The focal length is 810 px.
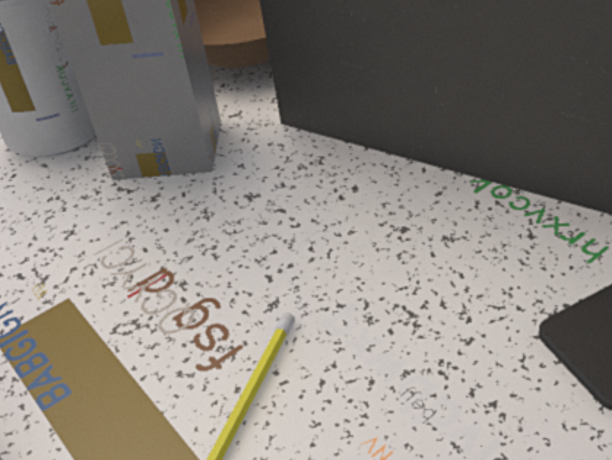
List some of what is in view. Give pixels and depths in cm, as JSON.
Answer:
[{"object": "pencil", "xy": [237, 414], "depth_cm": 45.5}, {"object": "jar", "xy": [16, 48], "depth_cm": 59.7}, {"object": "box", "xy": [124, 8], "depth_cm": 53.6}]

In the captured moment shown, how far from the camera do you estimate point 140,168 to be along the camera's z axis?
62.7 centimetres

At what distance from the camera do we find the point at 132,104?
58.7 centimetres

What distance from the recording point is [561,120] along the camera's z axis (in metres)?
0.512

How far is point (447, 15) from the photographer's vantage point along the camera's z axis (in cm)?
50.8

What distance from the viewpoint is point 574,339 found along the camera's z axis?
0.458 m

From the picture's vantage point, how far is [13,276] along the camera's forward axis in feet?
1.873
